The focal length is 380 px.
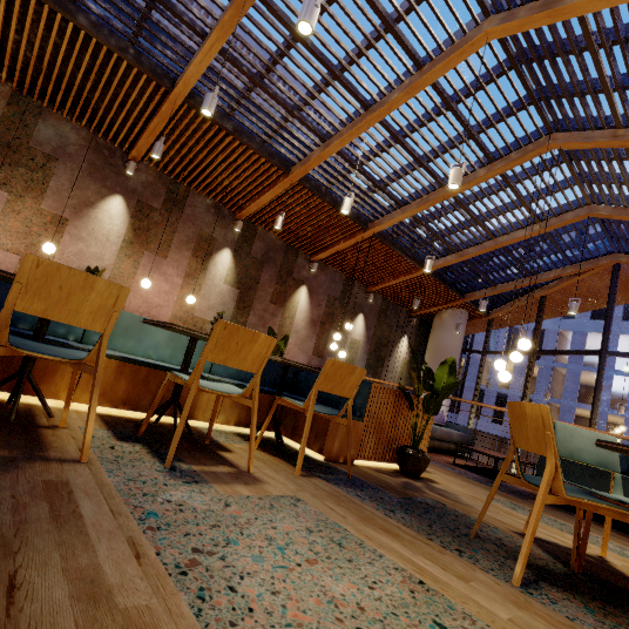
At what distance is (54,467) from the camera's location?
5.14 feet

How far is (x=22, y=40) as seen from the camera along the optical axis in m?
5.75

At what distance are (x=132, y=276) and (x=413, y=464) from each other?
6905 mm

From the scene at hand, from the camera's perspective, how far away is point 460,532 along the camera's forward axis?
2.37m

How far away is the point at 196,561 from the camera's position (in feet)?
3.88

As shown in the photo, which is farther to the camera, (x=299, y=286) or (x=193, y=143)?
(x=299, y=286)

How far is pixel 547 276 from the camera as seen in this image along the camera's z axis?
11.6 meters

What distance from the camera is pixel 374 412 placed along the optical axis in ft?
12.5

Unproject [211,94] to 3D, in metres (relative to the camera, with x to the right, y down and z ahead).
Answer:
(-1.31, -2.79, 4.74)

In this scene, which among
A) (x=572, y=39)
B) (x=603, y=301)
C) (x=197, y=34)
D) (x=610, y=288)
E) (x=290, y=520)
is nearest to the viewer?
(x=290, y=520)

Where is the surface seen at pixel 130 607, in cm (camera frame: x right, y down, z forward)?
(-45, 72, 90)

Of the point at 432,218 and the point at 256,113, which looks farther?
the point at 432,218

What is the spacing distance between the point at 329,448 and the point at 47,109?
8008 mm

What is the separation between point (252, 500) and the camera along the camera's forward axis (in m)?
1.87

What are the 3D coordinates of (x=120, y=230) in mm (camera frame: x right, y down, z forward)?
(-4117, -1768, 7783)

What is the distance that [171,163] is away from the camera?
26.5 ft

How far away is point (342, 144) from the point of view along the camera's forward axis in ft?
23.8

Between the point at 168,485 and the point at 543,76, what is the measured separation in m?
7.41

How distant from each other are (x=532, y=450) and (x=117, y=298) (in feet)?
7.61

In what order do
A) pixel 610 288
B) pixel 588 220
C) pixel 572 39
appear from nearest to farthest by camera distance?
1. pixel 572 39
2. pixel 588 220
3. pixel 610 288

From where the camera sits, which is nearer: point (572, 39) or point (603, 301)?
point (572, 39)

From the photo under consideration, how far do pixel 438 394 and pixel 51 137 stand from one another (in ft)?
26.6

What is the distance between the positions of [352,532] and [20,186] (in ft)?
26.6
